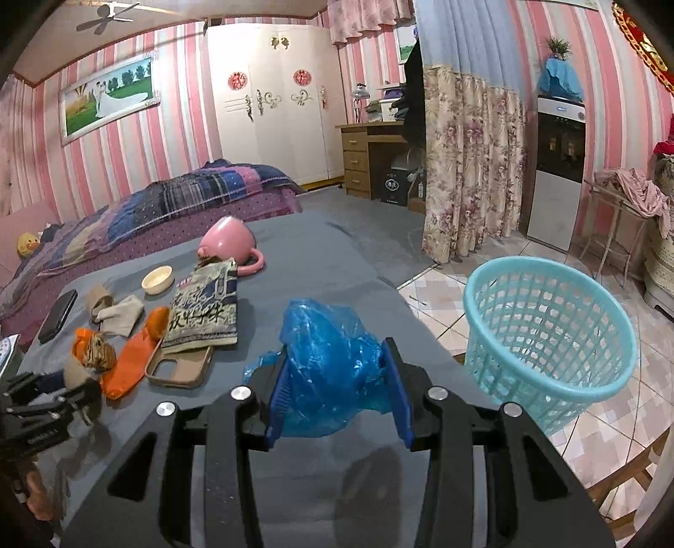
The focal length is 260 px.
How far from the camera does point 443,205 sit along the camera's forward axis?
3.397 feet

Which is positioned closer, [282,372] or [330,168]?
[282,372]

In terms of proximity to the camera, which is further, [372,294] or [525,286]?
[525,286]

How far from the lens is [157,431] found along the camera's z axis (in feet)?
0.159

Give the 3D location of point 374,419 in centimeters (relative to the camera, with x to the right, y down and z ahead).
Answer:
(2.6, 10.3, 16.7)

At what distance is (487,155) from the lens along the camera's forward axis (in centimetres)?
102.5

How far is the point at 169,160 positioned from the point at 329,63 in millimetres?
2213

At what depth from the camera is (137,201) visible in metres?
1.206

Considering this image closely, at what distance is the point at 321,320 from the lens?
0.106m

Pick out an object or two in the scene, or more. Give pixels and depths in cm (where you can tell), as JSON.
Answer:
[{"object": "patterned book", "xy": [204, 308], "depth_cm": 24.4}, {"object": "light-blue mesh basket", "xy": [548, 337]}, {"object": "black phone", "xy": [57, 316]}, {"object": "cream bowl", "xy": [158, 279], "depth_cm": 35.9}, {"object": "tipped pink cup", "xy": [230, 245], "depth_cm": 34.4}, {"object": "bed", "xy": [148, 207], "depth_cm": 99.1}]

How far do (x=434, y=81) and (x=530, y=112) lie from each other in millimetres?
1161

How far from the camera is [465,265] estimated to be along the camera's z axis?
4.075ft

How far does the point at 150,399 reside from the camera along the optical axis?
179mm

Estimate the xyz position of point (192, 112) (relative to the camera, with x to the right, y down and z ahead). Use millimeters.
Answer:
(-1692, -1917, 2221)

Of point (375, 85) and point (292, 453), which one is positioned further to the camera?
point (375, 85)

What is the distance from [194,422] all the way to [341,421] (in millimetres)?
63

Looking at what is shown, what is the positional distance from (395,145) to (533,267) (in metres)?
2.161

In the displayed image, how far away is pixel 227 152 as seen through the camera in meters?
2.206
